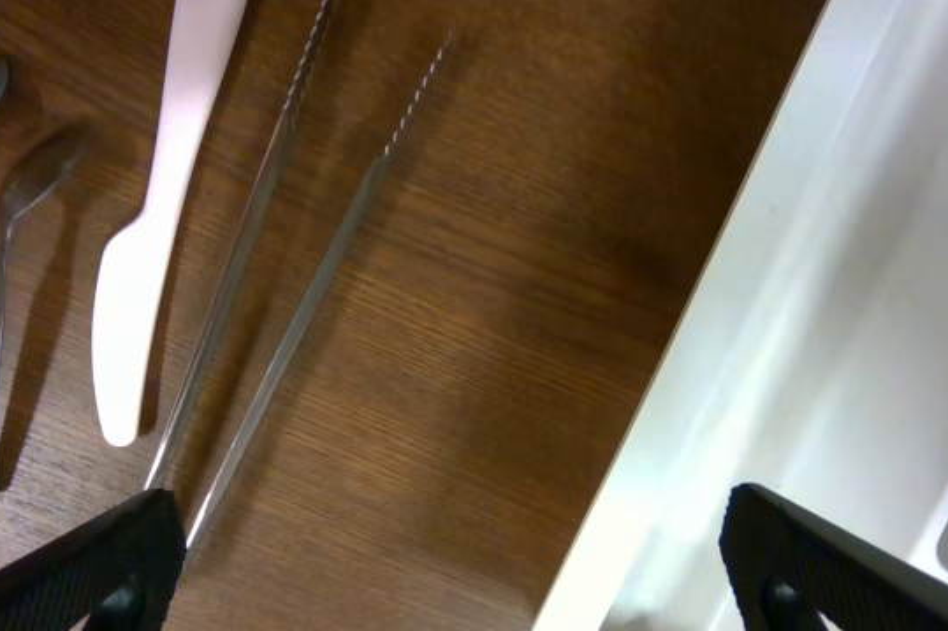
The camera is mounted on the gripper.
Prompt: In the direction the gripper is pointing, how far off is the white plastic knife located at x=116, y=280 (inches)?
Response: 4.3 in.

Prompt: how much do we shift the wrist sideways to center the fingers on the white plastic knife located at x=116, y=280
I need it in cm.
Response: Left: 11.7 cm.

